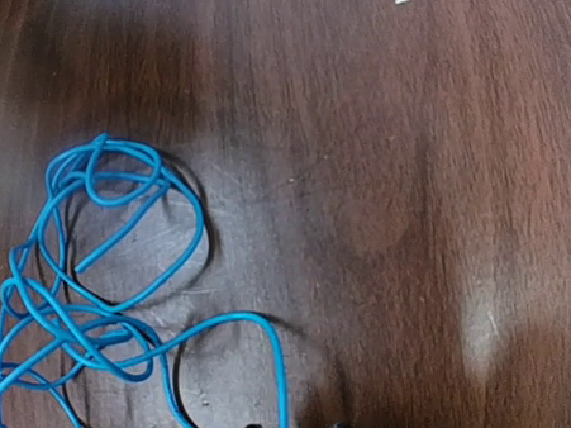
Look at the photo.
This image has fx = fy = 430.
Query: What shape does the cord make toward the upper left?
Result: A rough, rounded loop.
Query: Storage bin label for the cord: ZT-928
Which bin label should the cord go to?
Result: The cord should go to the bin labelled ZT-928.
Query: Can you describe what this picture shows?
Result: A tangled blue cord lies on the left side of a dark brown wood-grain surface with some shiny reflections.
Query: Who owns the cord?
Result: I can't tell from the photo who owns it.
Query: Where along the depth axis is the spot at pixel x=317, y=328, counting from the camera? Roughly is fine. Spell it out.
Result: eleven centimetres
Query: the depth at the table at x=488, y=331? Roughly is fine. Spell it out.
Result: ten centimetres
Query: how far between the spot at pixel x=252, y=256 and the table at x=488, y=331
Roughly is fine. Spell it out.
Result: six centimetres
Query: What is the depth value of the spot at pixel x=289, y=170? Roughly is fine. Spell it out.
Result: twelve centimetres
